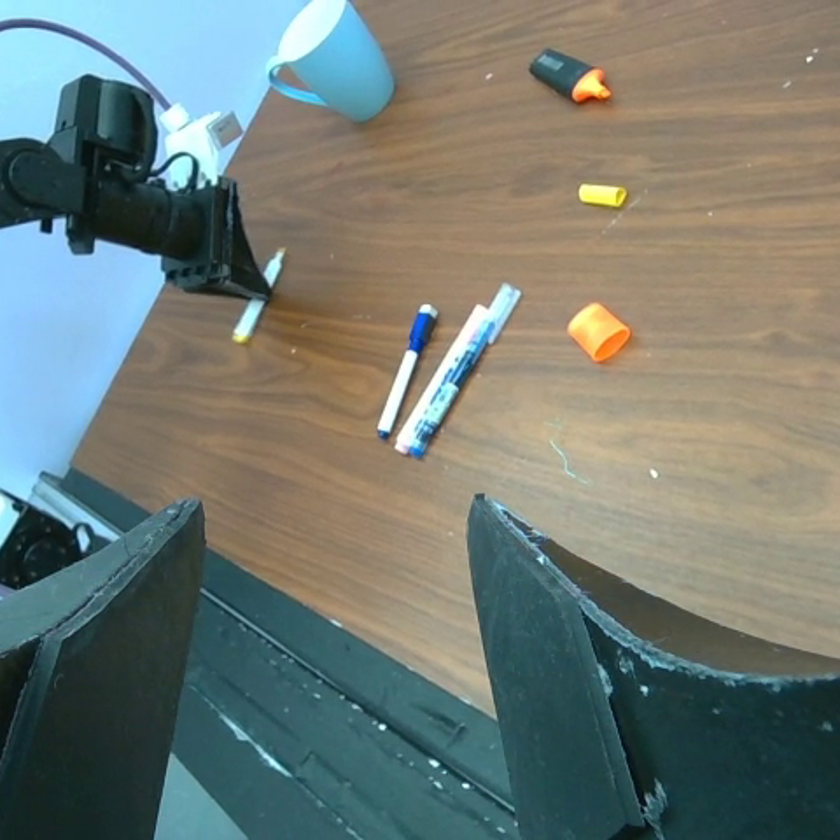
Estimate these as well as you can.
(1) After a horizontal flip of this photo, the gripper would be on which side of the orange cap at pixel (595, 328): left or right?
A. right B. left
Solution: A
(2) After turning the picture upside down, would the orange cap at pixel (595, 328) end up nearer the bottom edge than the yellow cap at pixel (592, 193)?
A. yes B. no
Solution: B
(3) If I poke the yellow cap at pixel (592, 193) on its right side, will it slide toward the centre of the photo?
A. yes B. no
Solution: A
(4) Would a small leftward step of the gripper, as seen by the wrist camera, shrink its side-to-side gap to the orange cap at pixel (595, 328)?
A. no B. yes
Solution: A
